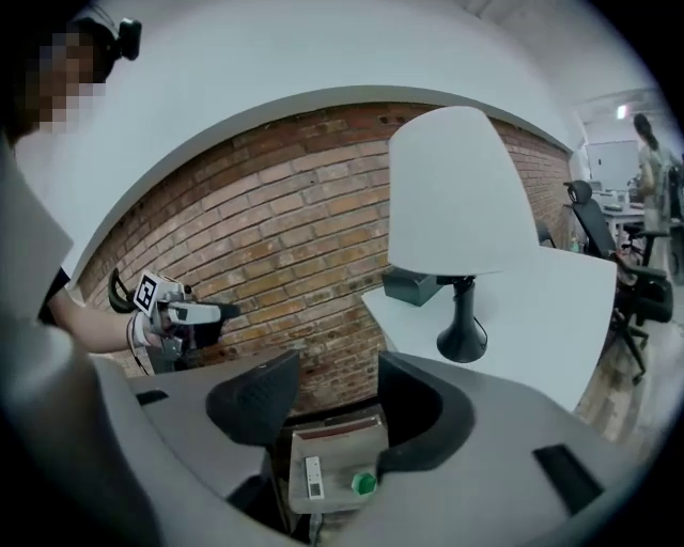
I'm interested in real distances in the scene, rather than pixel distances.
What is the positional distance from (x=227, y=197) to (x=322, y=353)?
729mm

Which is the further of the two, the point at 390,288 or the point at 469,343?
the point at 390,288

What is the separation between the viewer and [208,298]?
1.796ft

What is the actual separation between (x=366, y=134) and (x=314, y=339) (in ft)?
2.747

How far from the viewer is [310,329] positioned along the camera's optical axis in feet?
2.086

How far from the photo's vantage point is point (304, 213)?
1.746 feet

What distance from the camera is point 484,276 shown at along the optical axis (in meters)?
0.431

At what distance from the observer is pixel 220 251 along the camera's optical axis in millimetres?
517

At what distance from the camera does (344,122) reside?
1.543 feet

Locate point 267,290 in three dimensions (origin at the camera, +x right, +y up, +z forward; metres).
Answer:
(-0.267, -0.065, 0.574)

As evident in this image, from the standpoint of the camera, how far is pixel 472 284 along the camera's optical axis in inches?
8.56

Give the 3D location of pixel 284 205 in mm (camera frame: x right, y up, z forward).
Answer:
(-187, 230, 517)

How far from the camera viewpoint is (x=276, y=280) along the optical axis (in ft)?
1.872

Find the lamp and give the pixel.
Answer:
(460,203)

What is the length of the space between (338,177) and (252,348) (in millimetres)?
770

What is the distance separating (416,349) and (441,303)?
6.99 inches

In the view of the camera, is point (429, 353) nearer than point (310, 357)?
Yes

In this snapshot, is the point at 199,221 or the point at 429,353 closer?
the point at 429,353
